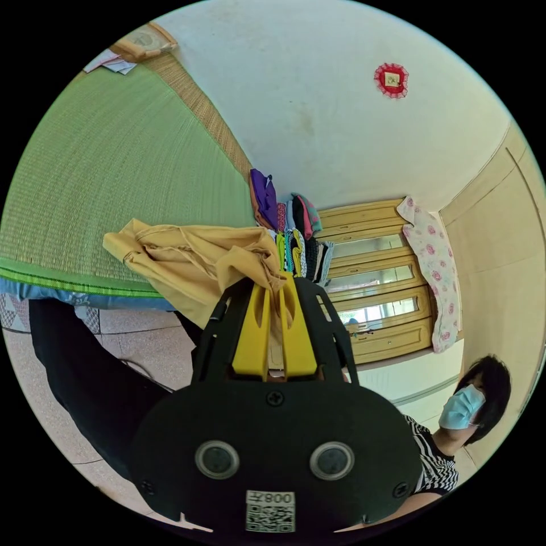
camera-to-spot at (x=351, y=331) distance: 2.12 metres
viewer distance to the spot at (x=378, y=218): 2.04 metres
estimated depth of the spot at (x=336, y=254): 2.26 metres
depth of the spot at (x=401, y=236): 1.97 metres
depth reading for the spot at (x=375, y=306): 2.11 metres
distance camera to the spot at (x=395, y=298): 2.01 metres
